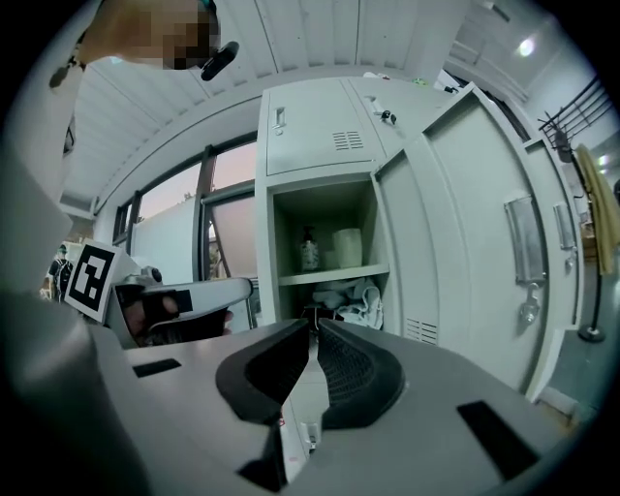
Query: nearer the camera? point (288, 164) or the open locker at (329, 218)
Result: Point (288, 164)
